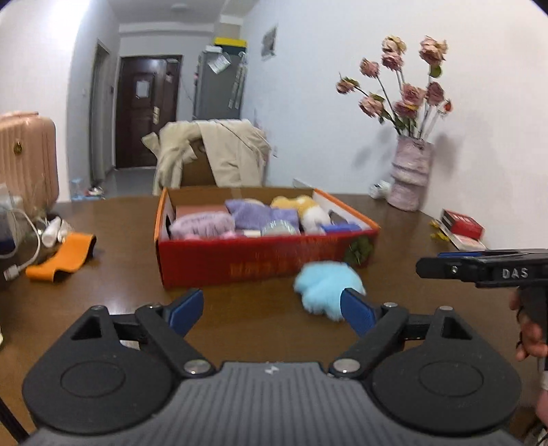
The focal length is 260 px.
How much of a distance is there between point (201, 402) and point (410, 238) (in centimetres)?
61.2

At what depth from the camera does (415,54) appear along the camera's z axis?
68.0cm

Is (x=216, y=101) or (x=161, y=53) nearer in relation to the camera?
(x=216, y=101)

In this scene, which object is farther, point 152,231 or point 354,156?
point 354,156

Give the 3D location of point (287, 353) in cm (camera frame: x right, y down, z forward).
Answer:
(1.5, 12.3, 23.5)

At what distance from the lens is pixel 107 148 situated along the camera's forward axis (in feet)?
11.37

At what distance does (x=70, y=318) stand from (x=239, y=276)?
22.5 cm

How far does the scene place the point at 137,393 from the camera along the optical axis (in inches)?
1.64

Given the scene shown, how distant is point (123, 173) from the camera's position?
3743mm

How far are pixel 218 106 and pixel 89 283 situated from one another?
2925 mm

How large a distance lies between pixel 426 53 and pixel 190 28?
4.41m

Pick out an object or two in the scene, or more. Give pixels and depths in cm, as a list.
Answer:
- orange strap [62, 257]: 29.6 cm
- yellow-and-white plush [305, 209]: 49.7 cm
- vase [409, 172]: 71.4 cm
- box [260, 261]: 32.6 cm

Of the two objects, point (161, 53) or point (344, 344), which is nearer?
point (344, 344)

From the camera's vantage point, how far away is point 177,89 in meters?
3.82

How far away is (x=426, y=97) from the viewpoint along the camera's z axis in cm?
56.8

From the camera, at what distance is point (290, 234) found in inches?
12.97

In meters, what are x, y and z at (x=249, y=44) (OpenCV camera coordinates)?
(-0.283, -2.189, 2.467)

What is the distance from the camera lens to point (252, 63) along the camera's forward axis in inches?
93.72
